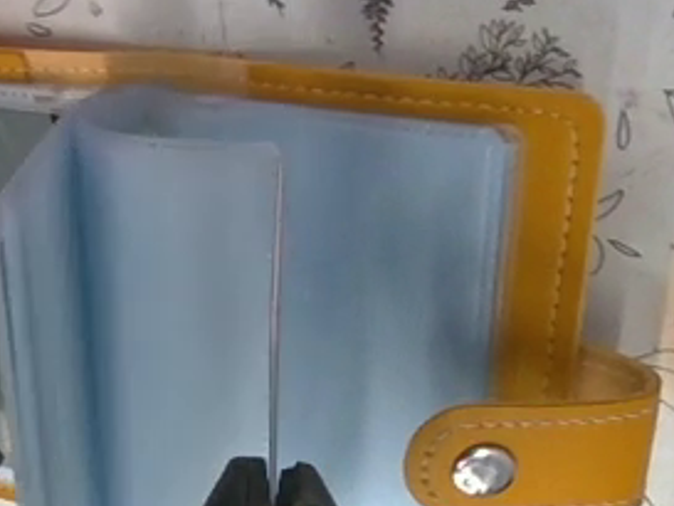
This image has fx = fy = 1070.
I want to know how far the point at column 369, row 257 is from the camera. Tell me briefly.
Somewhere near 18.2 cm.
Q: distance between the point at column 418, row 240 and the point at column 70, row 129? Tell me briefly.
About 5.9 cm, straight-line.
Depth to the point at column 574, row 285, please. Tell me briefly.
Approximately 17.6 cm.
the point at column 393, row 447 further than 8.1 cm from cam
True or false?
true
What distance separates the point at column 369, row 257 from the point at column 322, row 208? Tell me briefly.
Approximately 1.2 cm.
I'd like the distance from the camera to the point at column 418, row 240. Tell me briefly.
About 17.9 cm from the camera.
